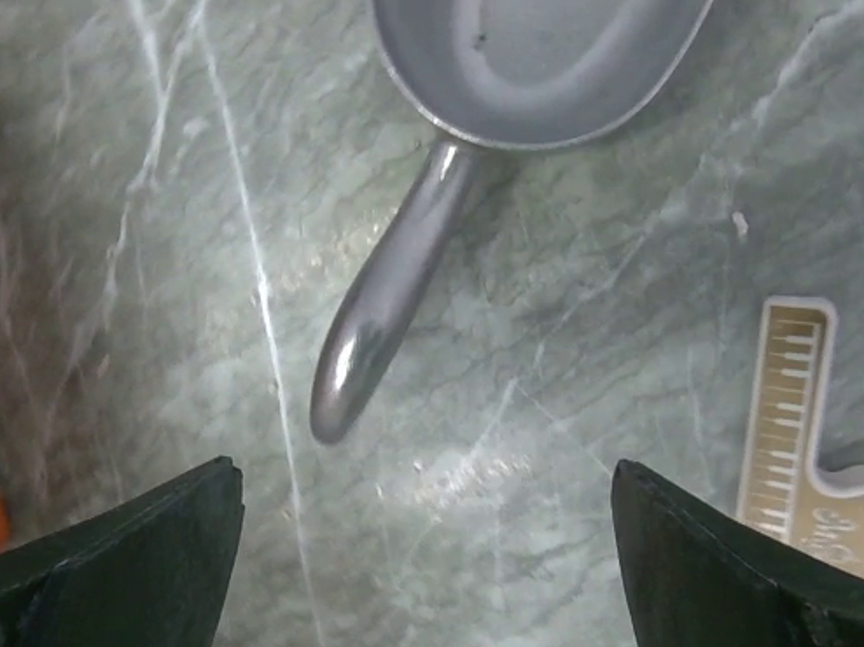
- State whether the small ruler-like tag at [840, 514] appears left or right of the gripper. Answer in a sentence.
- To line up with the small ruler-like tag at [840, 514], the gripper must shift right.
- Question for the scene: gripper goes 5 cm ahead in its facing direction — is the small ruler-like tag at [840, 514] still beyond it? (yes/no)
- no
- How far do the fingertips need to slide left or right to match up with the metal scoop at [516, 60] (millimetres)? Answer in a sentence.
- With respect to the gripper tips, the lateral displacement of the metal scoop at [516, 60] is 24 mm to the right.
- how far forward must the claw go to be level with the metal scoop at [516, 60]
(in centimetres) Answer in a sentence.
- To be level with the metal scoop at [516, 60], the gripper must still advance 12.2 cm.
